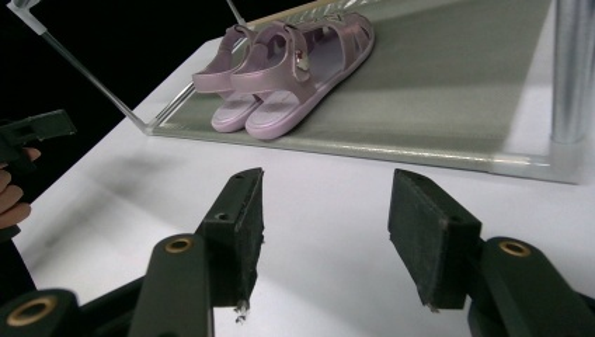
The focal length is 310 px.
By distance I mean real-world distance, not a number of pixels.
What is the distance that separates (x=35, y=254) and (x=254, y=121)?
13.59 inches

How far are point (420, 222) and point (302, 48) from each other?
0.671 feet

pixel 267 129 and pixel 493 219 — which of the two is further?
pixel 267 129

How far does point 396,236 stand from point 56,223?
1.577 feet

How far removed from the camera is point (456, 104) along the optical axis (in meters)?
0.200

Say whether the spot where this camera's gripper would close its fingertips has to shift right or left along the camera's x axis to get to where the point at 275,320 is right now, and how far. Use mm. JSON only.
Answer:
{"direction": "left", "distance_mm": 20}

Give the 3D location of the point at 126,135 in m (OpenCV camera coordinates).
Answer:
(-0.287, -0.055, 0.512)

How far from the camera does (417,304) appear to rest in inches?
5.39

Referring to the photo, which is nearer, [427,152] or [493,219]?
[493,219]

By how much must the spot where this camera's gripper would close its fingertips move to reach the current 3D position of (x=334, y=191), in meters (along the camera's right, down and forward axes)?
(0.016, 0.009, 0.093)

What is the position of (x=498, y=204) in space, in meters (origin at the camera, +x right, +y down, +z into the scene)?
(0.098, 0.018, 0.147)

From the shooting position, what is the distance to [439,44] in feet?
0.826

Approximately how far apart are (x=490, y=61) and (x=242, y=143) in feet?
0.712

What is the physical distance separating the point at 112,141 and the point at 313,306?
20.11 inches

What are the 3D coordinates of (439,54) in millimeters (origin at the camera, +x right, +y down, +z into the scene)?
(115, -92, 244)

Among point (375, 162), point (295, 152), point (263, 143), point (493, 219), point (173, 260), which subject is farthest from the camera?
point (263, 143)

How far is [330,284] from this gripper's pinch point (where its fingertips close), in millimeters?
76

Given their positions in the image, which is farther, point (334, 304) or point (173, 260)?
point (334, 304)

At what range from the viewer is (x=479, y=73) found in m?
0.209

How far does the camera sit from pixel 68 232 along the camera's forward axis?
377 mm

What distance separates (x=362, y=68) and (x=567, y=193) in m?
0.193

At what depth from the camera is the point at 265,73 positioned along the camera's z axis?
23.2 centimetres

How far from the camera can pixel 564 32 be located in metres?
0.096

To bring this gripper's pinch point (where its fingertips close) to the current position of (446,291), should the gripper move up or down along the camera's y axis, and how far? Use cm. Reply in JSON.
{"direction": "down", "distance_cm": 2.3}

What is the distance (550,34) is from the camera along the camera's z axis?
0.660 ft

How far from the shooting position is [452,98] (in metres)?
0.205

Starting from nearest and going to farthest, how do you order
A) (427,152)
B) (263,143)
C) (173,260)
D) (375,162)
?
(173,260) → (427,152) → (375,162) → (263,143)
